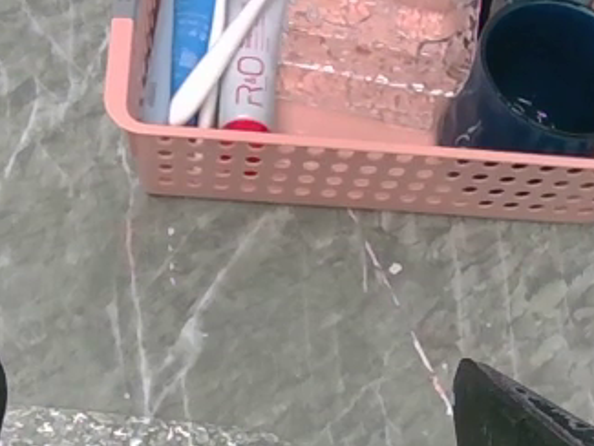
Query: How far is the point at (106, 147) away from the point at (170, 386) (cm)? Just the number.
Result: 15
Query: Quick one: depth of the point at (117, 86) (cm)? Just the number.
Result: 38
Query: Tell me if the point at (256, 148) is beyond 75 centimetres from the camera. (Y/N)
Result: N
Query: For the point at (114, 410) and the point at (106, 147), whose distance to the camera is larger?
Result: point at (106, 147)
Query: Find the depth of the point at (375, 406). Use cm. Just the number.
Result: 42
